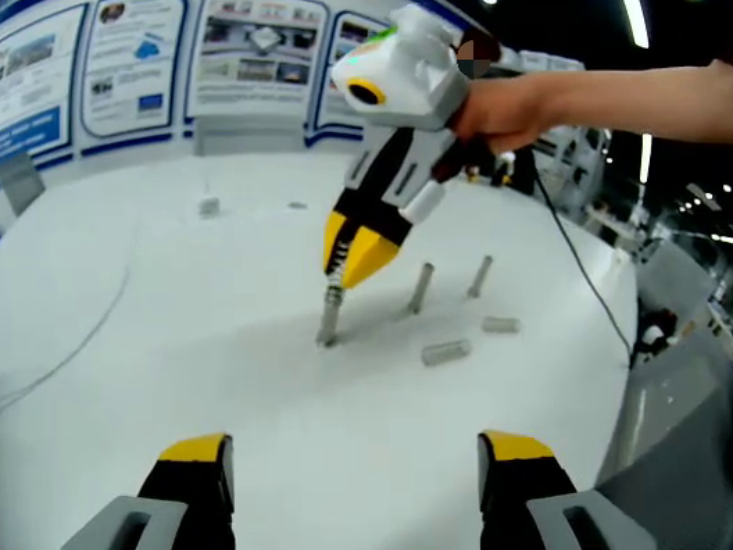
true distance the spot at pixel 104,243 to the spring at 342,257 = 38.0 centimetres.
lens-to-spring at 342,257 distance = 22.4 centimetres.
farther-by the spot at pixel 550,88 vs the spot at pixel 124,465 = 5.2 centimetres.
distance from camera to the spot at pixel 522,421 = 21.6 centimetres.
